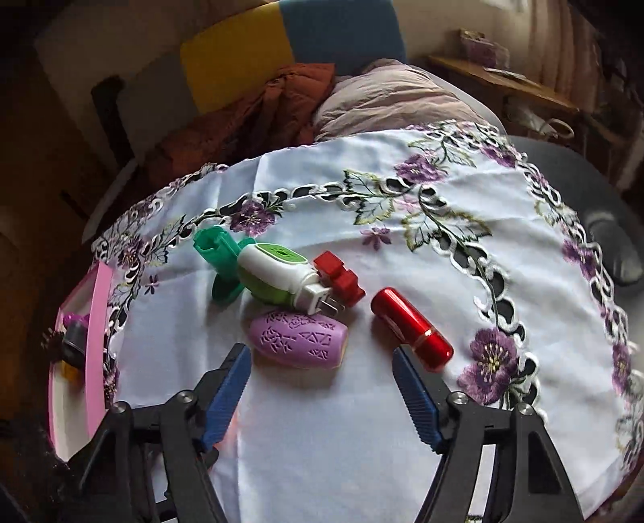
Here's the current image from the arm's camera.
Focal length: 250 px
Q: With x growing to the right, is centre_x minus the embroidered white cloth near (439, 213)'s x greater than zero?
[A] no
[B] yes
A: A
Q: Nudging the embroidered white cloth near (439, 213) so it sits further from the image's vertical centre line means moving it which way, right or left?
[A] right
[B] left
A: A
